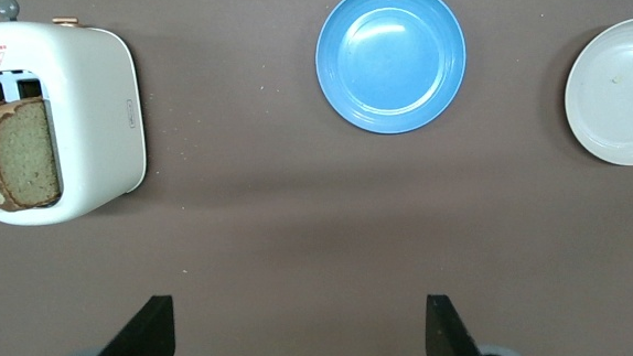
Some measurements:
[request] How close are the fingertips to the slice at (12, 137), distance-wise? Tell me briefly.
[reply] My estimate: 39.1 cm.
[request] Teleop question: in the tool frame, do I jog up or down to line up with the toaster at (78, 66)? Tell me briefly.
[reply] You'd move up.
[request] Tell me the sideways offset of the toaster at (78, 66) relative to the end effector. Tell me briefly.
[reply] I'd say 26.6 cm left.
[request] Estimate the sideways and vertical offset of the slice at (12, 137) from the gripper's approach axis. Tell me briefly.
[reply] It's 29.6 cm left and 4.6 cm up.
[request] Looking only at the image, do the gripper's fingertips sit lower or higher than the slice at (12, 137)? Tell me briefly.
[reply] In the image, the gripper's fingertips appear lower than the slice at (12, 137).
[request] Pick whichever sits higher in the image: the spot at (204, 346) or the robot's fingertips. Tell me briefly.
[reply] In the image, the robot's fingertips appear higher than the spot at (204, 346).
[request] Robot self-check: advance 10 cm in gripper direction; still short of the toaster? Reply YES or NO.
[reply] YES
